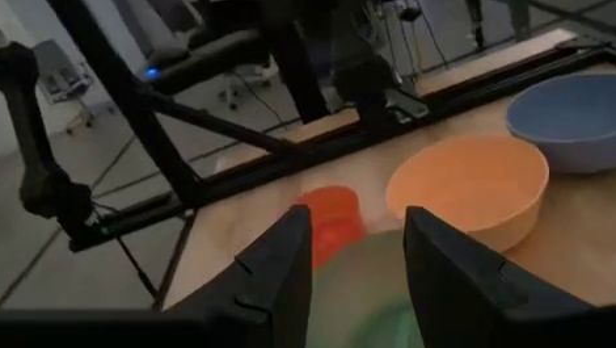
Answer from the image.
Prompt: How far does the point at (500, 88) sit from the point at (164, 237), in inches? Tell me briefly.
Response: From the point at (164, 237) to the point at (500, 88) it is 26.0 in.

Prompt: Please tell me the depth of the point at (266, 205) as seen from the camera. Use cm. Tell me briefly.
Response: The distance from the camera to the point at (266, 205) is 71.1 cm.

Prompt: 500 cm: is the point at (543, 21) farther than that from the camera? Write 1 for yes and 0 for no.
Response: 0

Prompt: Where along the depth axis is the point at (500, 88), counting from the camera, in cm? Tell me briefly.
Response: From the viewpoint of this photo, the point at (500, 88) is 68.1 cm away.

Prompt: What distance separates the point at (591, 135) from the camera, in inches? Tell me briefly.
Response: From the lens, the point at (591, 135) is about 20.4 in away.

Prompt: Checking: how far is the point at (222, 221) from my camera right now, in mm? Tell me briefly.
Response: The distance between the lens and the point at (222, 221) is 726 mm.

